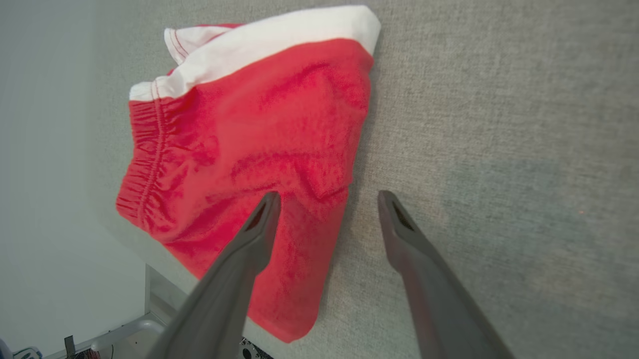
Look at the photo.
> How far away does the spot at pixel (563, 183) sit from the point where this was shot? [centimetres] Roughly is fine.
9 cm
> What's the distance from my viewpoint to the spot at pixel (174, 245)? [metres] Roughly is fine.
0.16 m
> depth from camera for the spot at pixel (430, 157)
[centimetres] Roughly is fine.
12 cm
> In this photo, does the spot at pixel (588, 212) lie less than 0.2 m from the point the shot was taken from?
yes
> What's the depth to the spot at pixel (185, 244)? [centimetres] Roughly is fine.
16 cm
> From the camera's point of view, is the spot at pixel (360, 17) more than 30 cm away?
no
